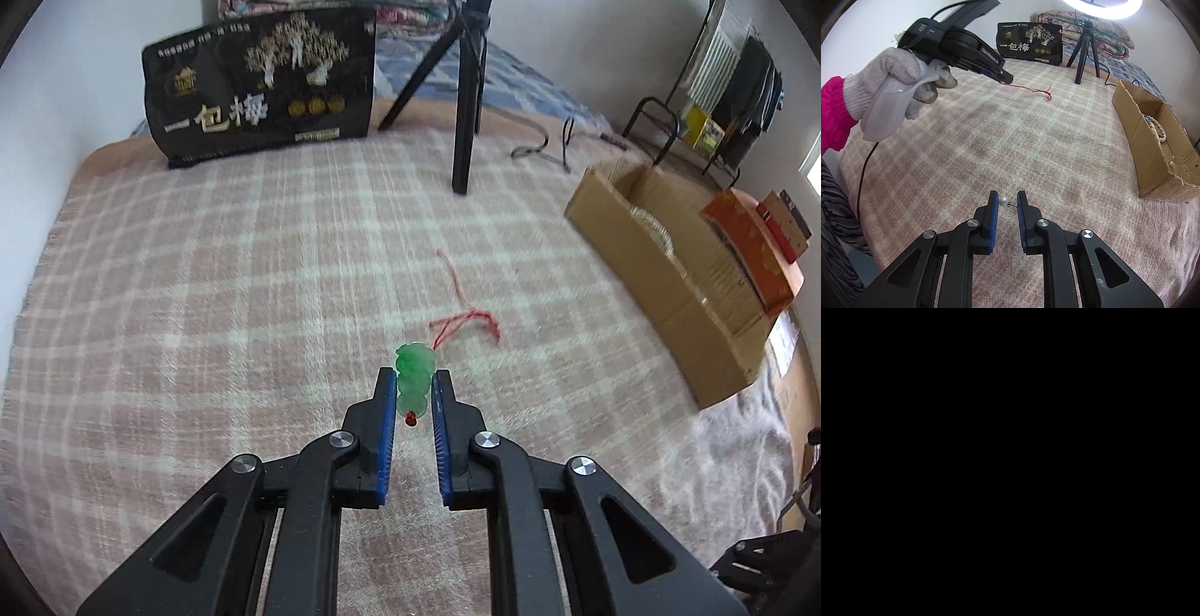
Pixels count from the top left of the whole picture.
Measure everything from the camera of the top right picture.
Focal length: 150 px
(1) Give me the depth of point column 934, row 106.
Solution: 10.6 in
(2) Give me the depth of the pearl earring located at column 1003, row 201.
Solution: 5.8 in
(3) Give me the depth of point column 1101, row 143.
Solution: 7.4 in
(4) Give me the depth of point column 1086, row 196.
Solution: 5.7 in
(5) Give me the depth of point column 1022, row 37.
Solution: 14.5 in
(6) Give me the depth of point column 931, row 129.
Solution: 9.0 in
